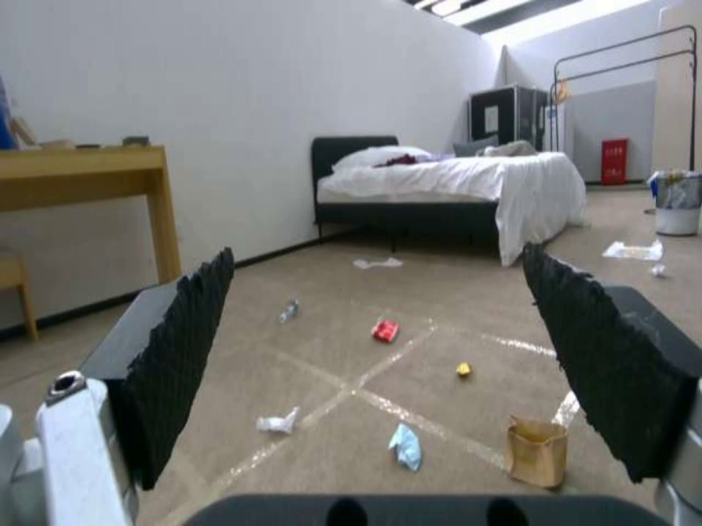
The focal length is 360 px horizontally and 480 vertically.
Question: Distance of the brown bag seen at <538, 452> from the lens?
Answer: Approximately 2.7 feet

Question: How far is the white bin seen at <676, 200> from me, looking through this camera?
Answer: Approximately 8.8 feet

Question: Which lies at the greater depth: the spot at pixel <330, 173> or the spot at pixel <488, 201>?
Answer: The spot at pixel <330, 173>

Question: how far apart the brown bag seen at <538, 452> and the white bin seen at <676, 200>
Answer: Approximately 9.3 feet

Question: Need depth of the spot at pixel <371, 296> from the camera.
Answer: Approximately 6.9 feet

Question: I need to know: is the spot at pixel <78, 85> over 3.6 feet from the camera? Yes or no?
Answer: Yes

Question: Distance from camera to the spot at pixel <666, 52> minus distance to the spot at pixel <594, 263>: what is it?
Answer: Approximately 9.1 feet

Question: what is distance of the spot at pixel <69, 174> to the camera
Answer: Approximately 6.4 feet

